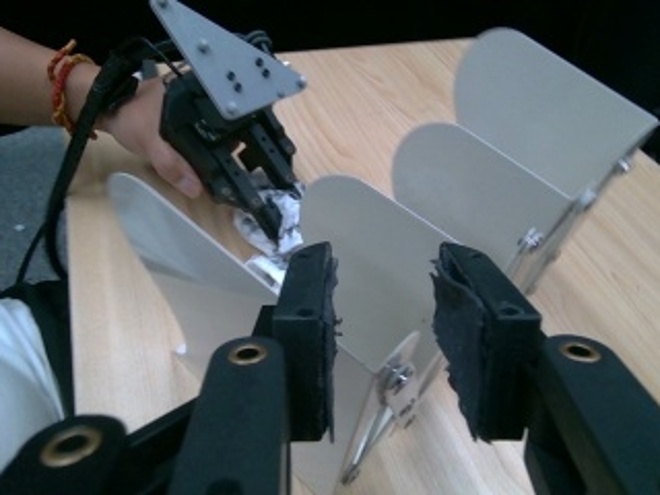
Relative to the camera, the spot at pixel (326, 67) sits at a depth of 56 cm.
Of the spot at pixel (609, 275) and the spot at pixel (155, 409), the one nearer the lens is the spot at pixel (155, 409).
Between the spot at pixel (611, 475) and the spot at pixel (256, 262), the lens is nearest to the spot at pixel (611, 475).
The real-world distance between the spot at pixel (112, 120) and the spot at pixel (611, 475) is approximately 36 cm.
